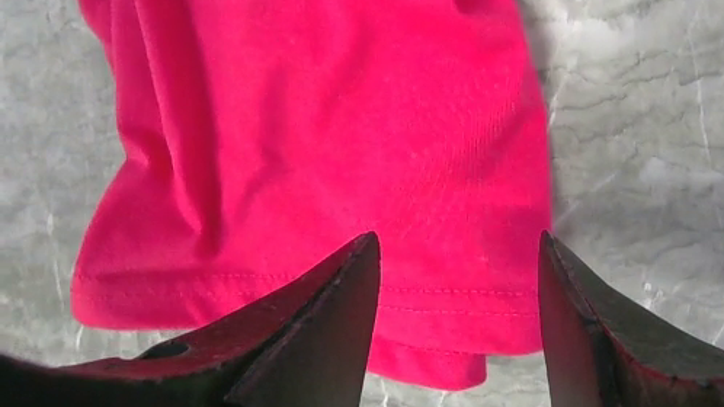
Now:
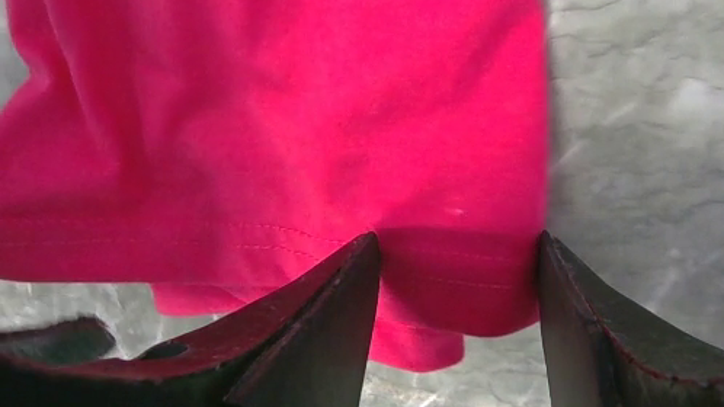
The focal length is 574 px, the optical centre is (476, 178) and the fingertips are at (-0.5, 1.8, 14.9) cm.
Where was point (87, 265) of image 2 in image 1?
[165, 315]
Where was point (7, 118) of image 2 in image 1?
[112, 195]
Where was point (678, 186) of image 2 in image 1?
[648, 236]
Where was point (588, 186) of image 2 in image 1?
[581, 238]
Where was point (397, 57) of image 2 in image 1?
[438, 144]
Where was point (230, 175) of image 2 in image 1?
[293, 236]
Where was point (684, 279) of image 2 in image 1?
[656, 307]
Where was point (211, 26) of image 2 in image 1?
[288, 121]
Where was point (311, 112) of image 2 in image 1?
[366, 187]
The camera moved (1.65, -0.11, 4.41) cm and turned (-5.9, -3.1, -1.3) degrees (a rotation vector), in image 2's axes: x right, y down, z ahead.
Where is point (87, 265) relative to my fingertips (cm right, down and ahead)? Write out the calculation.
Match in image 1: (165, 315)
Lens distortion: small
Without the rotation = (165, 315) rotated by (5.9, 3.1, 1.3) degrees = (207, 245)
Shift in x = 207 − 87 = 120 px
Pixels from centre = 207 − 476 = -269 px
Depth = (focal length × move right − pixels from centre × move ahead) / shift = (574 × 1.65 − (-269) × 4.41) / 120 = (947.1 − (-1186.29)) / 120 = 2133.39 / 120 = 17.8 cm
Right of the camera = (x − centre x) × depth / focal length = (87 − 476) × 17.8 / 574 = -12.1 cm
Down from the camera = (y − centre y) × depth / focal length = (265 − 178) × 17.8 / 574 = 2.7 cm
Offset = (right, down, depth) − fingertips = (-12.1, 2.7, 17.8) − (-0.5, 1.8, 14.9) = (-11.6, 0.9, 2.9) cm
Would the fingertips close on that exact spot? no
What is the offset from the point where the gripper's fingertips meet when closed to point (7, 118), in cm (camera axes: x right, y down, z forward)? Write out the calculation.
Match in image 1: (112, 195)
Lens distortion: small
Without the rotation = (112, 195) rotated by (5.9, 3.1, 1.3) degrees = (154, 129)
Shift in x = 154 − 7 = 147 px
Pixels from centre = 154 − 476 = -322 px
Depth = (focal length × move right − pixels from centre × move ahead) / shift = (574 × 1.65 − (-322) × 4.41) / 147 = (947.1 − (-1420.02)) / 147 = 2367.12 / 147 = 16.1 cm
Right of the camera ≈ -13.4 cm
Down from the camera ≈ -1.7 cm
Offset = (right, down, depth) − fingertips = (-13.4, -1.7, 16.1) − (-0.5, 1.8, 14.9) = (-12.9, -3.5, 1.2) cm
Would the fingertips close on that exact spot? no
